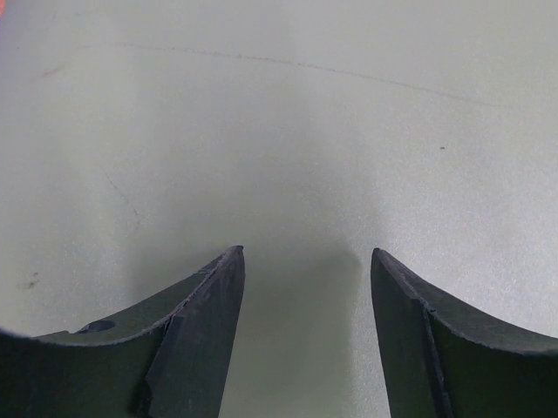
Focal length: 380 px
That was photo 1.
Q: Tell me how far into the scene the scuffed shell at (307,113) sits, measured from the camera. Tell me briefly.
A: 16.8 centimetres, roughly.
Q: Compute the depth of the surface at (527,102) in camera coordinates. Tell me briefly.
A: Close to 17.3 centimetres.
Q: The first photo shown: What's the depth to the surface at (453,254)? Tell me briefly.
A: Close to 16.0 centimetres.
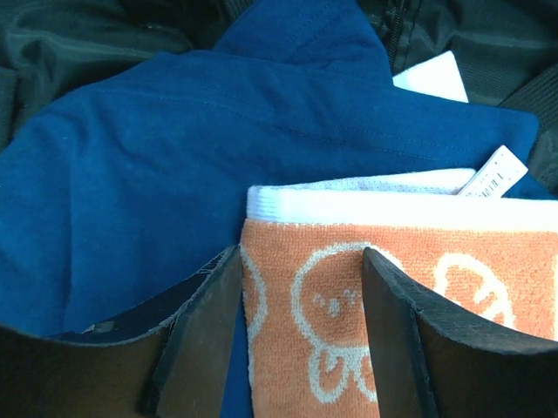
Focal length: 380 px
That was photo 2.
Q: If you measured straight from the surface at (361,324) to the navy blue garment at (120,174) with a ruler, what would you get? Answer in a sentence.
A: It's about 10.9 centimetres.
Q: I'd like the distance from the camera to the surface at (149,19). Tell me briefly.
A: 20.5 centimetres from the camera.
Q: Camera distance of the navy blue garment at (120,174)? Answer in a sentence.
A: Its depth is about 14.4 centimetres.
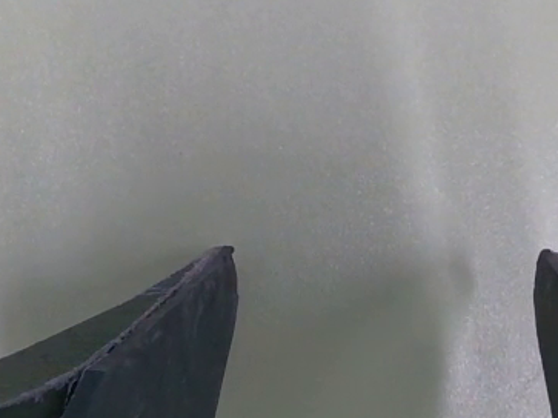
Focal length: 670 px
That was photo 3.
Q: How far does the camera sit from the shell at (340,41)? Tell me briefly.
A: 16.8 centimetres or so.
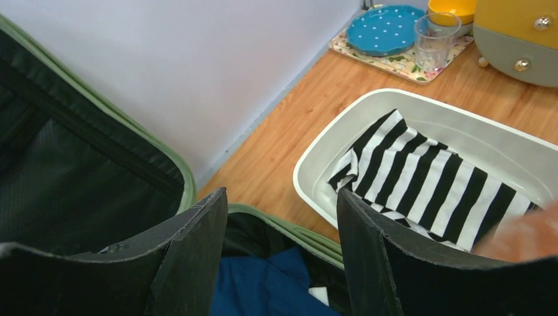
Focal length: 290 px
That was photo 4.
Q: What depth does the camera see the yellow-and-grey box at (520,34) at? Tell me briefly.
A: Around 47.8 centimetres.
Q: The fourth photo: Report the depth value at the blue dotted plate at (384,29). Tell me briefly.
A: About 72.9 centimetres from the camera.
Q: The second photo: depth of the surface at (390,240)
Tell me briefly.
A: Maybe 14.8 centimetres.
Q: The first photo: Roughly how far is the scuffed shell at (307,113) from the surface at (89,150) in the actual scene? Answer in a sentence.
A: It comes to 9.3 centimetres.
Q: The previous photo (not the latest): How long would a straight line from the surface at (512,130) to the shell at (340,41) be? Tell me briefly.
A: ~5.1 centimetres
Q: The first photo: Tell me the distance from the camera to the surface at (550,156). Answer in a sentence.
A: I'd say 16.9 centimetres.
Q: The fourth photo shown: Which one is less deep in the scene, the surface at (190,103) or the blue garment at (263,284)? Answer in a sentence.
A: The blue garment at (263,284) sits closer.
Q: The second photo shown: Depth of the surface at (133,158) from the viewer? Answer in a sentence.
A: The surface at (133,158) sits about 14.7 centimetres away.
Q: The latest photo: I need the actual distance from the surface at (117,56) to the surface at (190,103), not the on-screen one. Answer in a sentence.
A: It comes to 15.4 centimetres.
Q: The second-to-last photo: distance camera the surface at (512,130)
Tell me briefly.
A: 17.0 centimetres.
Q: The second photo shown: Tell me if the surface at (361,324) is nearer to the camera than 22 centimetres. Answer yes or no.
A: Yes.
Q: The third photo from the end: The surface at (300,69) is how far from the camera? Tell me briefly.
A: Estimated at 16.0 centimetres.
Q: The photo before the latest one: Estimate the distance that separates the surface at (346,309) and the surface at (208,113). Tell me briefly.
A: 5.8 centimetres
